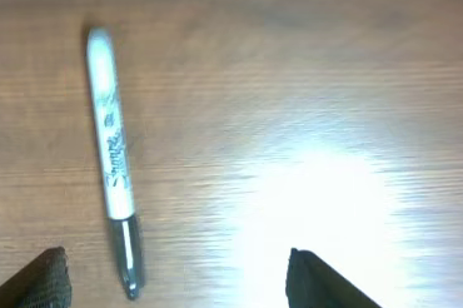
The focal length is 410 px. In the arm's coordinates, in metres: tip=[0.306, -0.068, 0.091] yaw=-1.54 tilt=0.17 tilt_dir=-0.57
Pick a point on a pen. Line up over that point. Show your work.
Pen: pixel (110, 133)
Spot straight below the gripper: (160, 131)
Error right in the picture ≈ -0.023 m
Error up in the picture ≈ 0.002 m
Picture right, in the arm's axes = (cos(yaw), sin(yaw)) = (cos(-1.54), sin(-1.54)) = (0.031, -1.000)
Picture up, in the arm's axes = (-sin(yaw), cos(yaw)) = (1.000, 0.031)
Move = error right × picture right + error up × picture up = -0.023 × (0.031, -1.000) + 0.002 × (1.000, 0.031) = (0.001, 0.023) m
Goal = tip + move = (0.306, -0.068) + (0.001, 0.023) = (0.307, -0.045) m
Distance to move = √(0.001² + 0.023²) = 0.023 m
Lined up before moving (within 0.02 m)? 0.023 ≥ 0.02, so no
